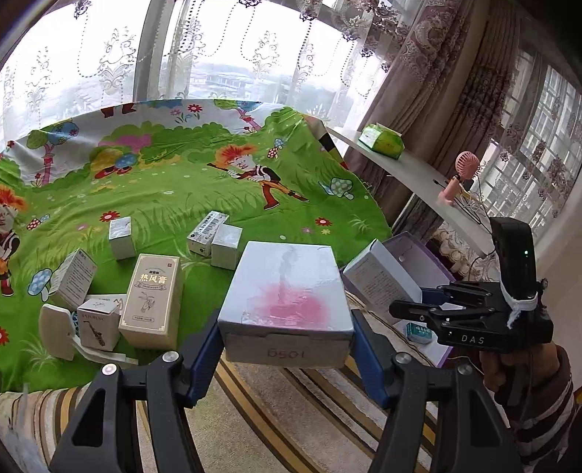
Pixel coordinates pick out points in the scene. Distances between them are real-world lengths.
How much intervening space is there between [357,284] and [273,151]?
17.53 inches

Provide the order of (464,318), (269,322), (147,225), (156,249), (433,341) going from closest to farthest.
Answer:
(269,322), (464,318), (156,249), (147,225), (433,341)

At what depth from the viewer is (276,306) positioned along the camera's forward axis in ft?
0.350

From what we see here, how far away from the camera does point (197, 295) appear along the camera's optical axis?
0.845 ft

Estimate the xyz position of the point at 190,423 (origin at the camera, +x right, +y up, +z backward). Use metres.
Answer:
(-0.065, -0.119, -0.098)

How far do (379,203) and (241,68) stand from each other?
114.2 cm

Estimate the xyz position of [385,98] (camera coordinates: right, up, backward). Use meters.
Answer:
(0.433, 0.638, -0.834)

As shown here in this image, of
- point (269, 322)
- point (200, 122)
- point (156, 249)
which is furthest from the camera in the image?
point (200, 122)

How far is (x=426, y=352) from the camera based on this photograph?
14.89 inches

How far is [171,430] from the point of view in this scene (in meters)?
0.037

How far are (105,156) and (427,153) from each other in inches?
61.11

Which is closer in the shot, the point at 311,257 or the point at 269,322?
the point at 269,322

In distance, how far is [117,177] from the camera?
0.385 m

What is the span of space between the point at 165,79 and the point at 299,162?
1.579 ft

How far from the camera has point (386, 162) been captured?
641mm

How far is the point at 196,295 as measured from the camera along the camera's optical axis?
256 millimetres

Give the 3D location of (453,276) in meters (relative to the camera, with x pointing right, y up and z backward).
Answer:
(1.291, -0.287, -1.435)

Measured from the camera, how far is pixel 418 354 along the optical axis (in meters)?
0.185

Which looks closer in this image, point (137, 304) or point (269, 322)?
point (269, 322)

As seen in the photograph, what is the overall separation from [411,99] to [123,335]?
1265 mm

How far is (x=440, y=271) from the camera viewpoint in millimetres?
469

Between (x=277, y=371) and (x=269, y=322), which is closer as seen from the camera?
(x=269, y=322)

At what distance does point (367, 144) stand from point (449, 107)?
83.8 centimetres
